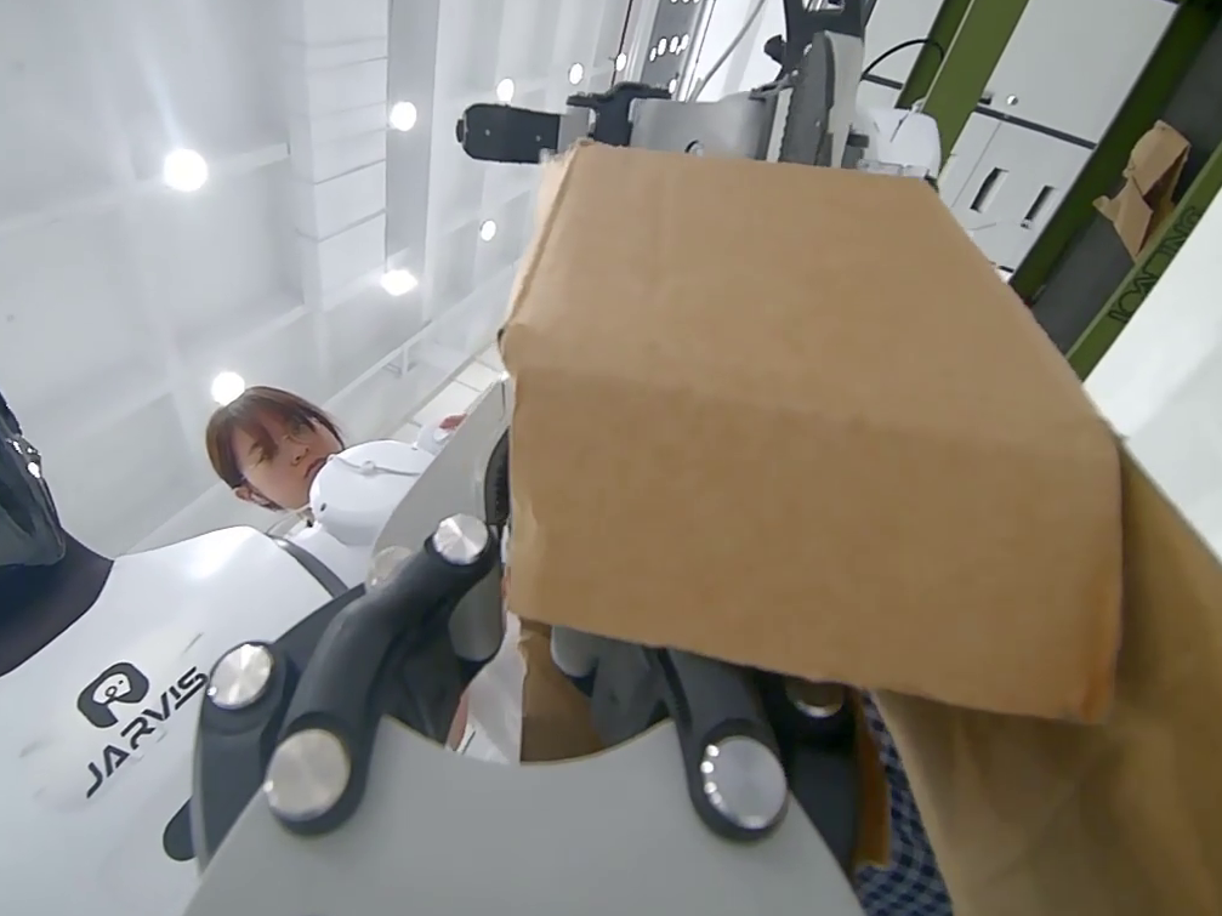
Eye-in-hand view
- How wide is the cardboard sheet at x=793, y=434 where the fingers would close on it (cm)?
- 6.9 centimeters
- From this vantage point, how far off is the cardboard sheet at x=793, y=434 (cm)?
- 6.9 centimeters
